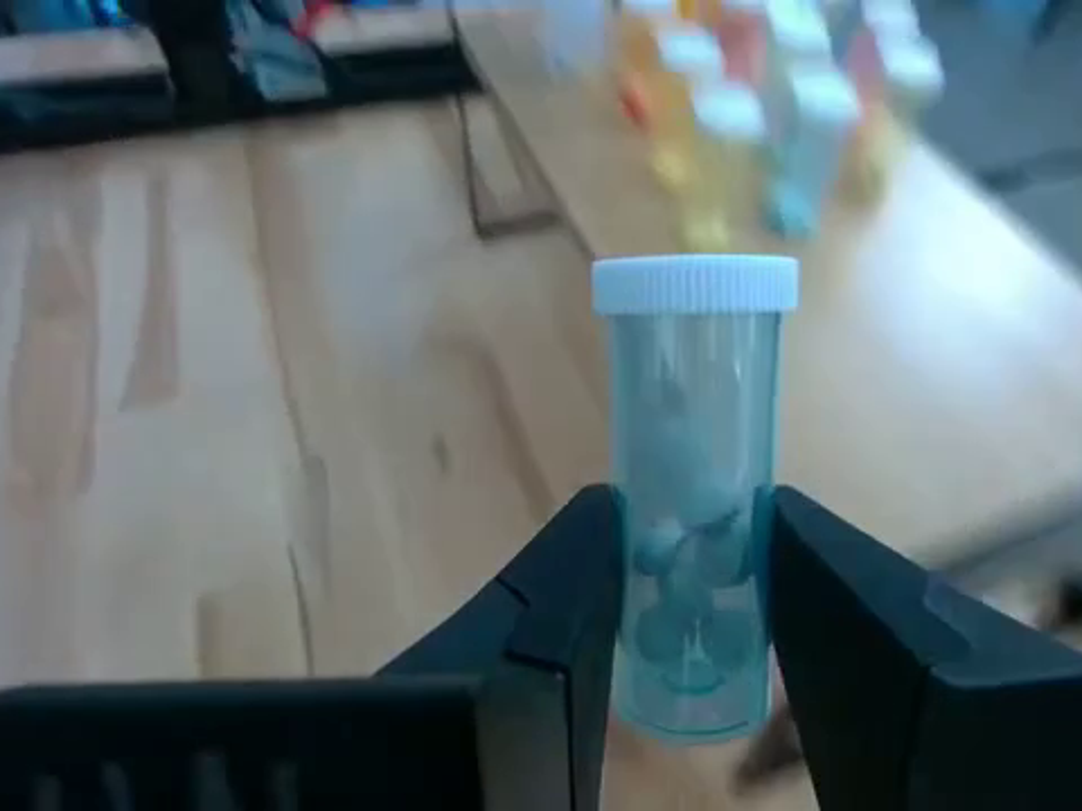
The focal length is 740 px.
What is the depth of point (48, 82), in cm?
56.8
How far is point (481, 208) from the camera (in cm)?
53.9
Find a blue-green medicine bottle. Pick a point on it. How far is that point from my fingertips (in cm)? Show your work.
Where the fingertips would meet: pixel (708, 524), depth: about 10.9 cm
Blue-green medicine bottle: pixel (693, 487), depth: about 8.8 cm
Ahead = object depth - fingertip depth = 8.8 - 10.9 = -2.1 cm
Right of the fingertips: about -0.4 cm
Down from the fingertips: about -0.8 cm
Distance = sqrt(ahead^2 + right^2 + down^2) = sqrt((-2.1)^2 + (-0.4)^2 + (-0.8)^2) = 2.3 cm
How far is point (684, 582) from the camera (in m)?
0.091
